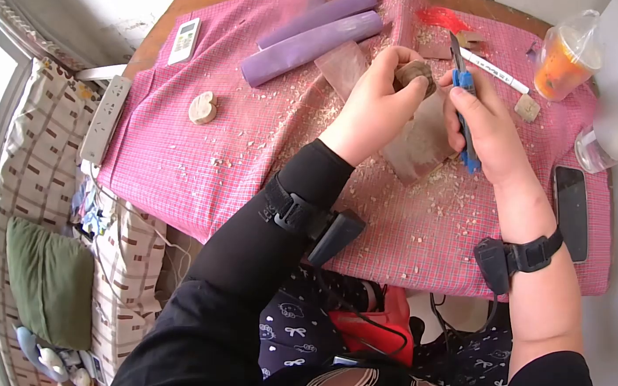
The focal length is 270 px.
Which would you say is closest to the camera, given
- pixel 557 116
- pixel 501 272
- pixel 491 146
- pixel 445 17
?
pixel 491 146

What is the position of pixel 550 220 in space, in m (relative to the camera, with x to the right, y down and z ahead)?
(0.258, 0.036, 0.204)

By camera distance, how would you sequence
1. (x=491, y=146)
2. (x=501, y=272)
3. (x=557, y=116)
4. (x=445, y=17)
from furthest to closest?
(x=445, y=17) > (x=557, y=116) > (x=501, y=272) > (x=491, y=146)

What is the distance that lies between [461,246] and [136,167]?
1.742 feet

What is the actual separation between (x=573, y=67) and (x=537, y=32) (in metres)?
0.252

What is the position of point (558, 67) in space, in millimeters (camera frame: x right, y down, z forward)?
(365, -186, 238)

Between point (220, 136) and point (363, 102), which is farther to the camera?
point (220, 136)

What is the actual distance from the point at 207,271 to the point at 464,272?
11.98 inches

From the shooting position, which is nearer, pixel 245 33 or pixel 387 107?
pixel 387 107

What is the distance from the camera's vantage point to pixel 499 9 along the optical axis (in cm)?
37.5

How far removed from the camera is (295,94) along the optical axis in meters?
0.386

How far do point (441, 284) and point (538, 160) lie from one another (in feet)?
0.779

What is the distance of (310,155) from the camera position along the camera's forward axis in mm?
264

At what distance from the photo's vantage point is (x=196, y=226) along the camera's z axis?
373 millimetres

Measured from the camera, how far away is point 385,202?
1.066 feet

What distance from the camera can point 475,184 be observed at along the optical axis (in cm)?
30.6

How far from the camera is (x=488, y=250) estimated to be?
242 millimetres

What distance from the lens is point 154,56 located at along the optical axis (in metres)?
0.498

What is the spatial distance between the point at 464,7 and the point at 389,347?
0.705 metres

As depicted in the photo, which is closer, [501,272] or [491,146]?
[491,146]

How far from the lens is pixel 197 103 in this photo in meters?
0.401

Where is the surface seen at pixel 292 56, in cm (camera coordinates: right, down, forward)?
(-3.0, -20.5, 37.2)

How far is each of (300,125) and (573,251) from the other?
452 mm
